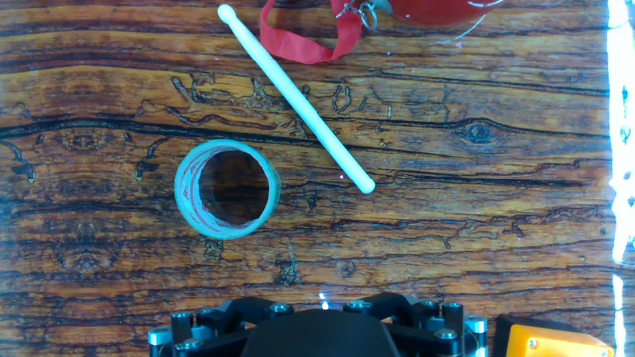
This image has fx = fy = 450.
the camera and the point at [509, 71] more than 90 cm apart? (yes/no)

No.

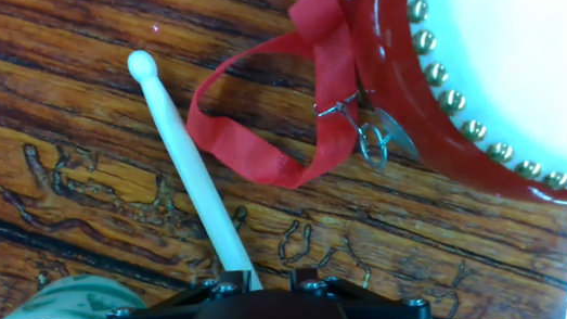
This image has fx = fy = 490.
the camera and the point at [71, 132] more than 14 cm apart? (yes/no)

Yes.

